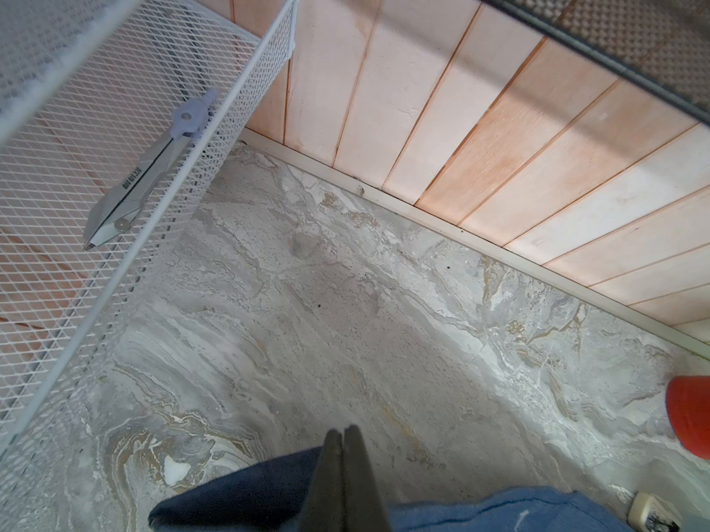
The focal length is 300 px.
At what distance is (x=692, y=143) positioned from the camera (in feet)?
0.823

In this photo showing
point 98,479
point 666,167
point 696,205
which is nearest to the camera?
point 98,479

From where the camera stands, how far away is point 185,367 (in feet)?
0.854

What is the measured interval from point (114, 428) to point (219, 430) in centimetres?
8.2

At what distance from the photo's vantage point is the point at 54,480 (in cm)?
21.5

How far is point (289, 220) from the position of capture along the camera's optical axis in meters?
0.330

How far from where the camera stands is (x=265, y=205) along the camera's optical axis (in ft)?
1.075

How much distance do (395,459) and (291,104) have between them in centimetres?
35.3

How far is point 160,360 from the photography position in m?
0.257

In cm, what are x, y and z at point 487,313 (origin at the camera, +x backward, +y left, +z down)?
(-35.6, -15.5, 5.3)

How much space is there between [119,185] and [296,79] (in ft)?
0.658

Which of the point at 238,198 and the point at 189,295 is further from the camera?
the point at 238,198

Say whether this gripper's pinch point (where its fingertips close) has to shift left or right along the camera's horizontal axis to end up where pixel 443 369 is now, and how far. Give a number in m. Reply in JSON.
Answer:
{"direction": "right", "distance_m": 0.098}

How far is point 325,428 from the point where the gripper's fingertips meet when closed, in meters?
0.203

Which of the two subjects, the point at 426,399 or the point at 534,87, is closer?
the point at 534,87

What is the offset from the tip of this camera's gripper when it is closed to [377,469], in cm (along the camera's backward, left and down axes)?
(-18.1, -2.4, 12.5)

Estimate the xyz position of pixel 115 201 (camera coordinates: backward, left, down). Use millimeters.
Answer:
(-159, 132, -33)

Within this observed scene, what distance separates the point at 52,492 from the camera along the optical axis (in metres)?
0.212

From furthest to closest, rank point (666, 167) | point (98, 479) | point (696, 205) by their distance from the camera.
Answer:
point (696, 205) → point (666, 167) → point (98, 479)

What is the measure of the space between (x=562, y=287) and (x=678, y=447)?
0.213 metres

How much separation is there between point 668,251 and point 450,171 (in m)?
0.257

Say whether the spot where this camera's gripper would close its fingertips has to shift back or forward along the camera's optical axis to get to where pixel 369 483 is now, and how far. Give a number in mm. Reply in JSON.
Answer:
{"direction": "back", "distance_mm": 25}

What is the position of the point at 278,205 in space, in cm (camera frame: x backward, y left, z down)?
(-33.2, 8.6, -6.3)

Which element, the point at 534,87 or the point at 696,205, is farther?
the point at 696,205

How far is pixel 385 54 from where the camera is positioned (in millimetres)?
256

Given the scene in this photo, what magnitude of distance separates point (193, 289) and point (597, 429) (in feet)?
1.519

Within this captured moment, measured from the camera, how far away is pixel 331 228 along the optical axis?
0.339 meters
